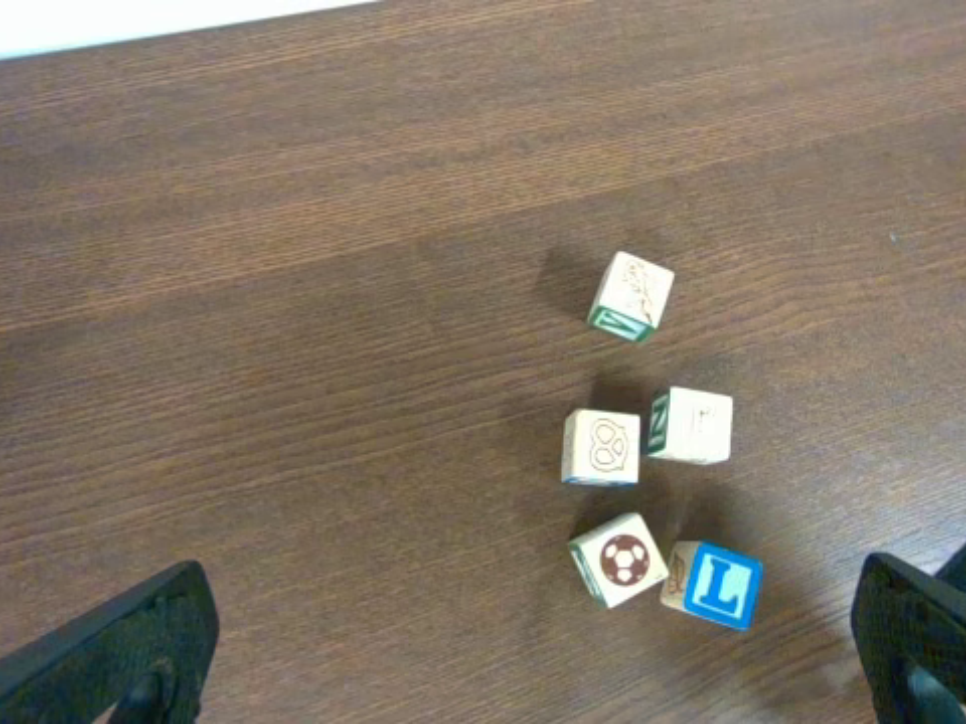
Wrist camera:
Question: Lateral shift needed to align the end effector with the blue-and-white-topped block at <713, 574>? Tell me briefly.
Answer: About 0.076 meters to the right.

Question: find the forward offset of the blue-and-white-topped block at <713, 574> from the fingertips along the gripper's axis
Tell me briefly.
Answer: Something like 0.143 meters.

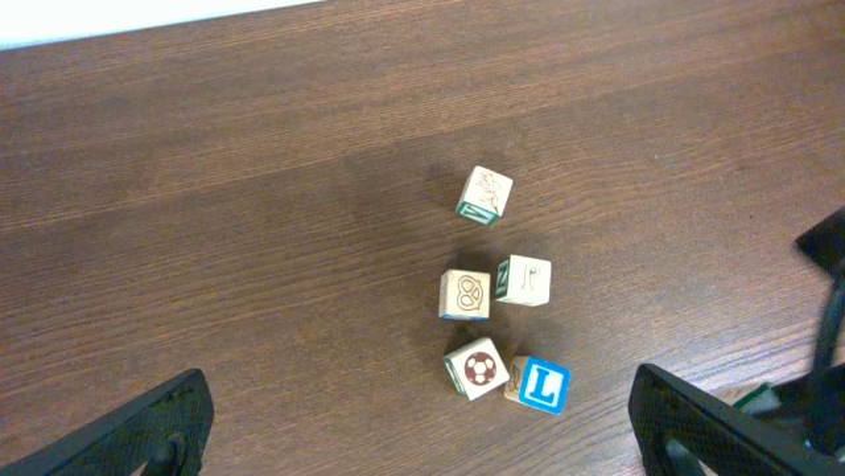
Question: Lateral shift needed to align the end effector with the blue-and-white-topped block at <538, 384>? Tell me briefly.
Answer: About 0.075 meters to the right.

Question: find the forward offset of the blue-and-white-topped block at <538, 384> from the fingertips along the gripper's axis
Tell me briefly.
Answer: Something like 0.140 meters.

